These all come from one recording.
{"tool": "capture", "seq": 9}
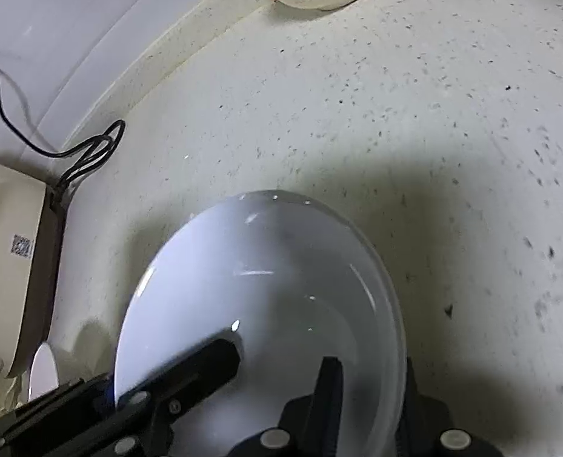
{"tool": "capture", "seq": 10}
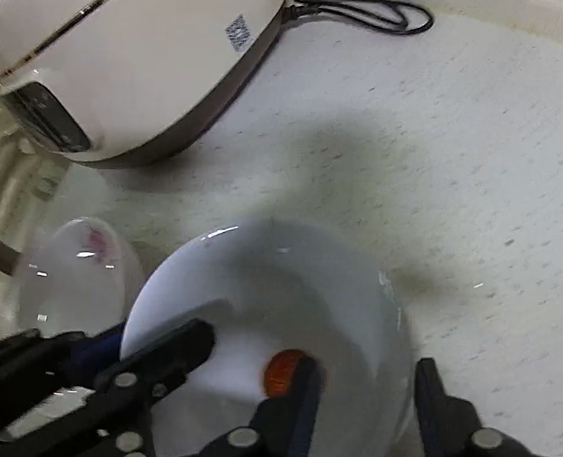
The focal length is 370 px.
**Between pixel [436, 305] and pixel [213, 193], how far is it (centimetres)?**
I'd say 16.9 cm.

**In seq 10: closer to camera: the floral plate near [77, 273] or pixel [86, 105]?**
Pretty sure it's pixel [86, 105].

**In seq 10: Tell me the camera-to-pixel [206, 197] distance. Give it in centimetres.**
Around 26.7 cm.

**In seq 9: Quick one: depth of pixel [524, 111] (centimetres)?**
Maybe 13.4 cm.

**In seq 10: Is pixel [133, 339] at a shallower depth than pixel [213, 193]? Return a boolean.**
true

